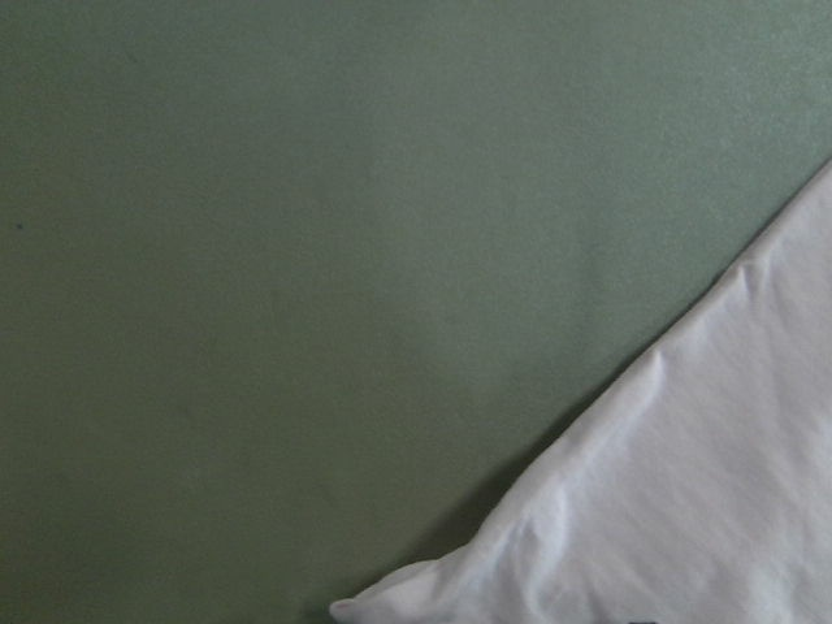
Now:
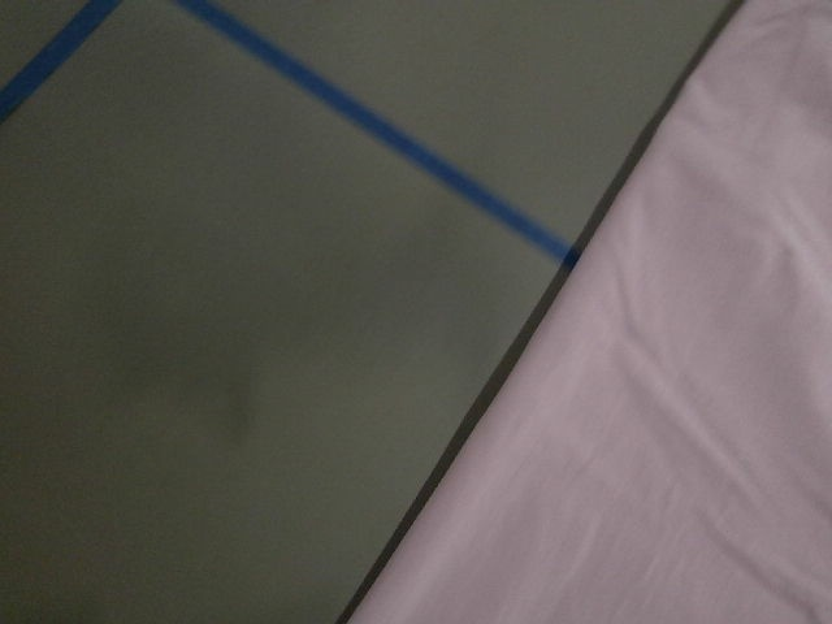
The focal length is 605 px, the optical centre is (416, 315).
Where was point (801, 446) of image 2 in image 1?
out of view
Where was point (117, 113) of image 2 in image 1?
out of view
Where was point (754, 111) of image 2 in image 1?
out of view
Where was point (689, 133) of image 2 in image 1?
out of view
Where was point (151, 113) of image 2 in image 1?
out of view
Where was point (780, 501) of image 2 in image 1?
out of view
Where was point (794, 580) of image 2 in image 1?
out of view
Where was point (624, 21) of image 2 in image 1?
out of view
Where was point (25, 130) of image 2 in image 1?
out of view
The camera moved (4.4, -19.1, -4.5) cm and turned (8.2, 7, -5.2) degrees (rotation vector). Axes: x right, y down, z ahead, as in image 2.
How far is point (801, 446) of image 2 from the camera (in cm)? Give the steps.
Same point in image 1: out of view, so can't triangulate
Depth ≈ 27.5 cm
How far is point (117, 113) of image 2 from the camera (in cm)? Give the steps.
Same point in image 1: out of view, so can't triangulate
Depth ≈ 24.9 cm
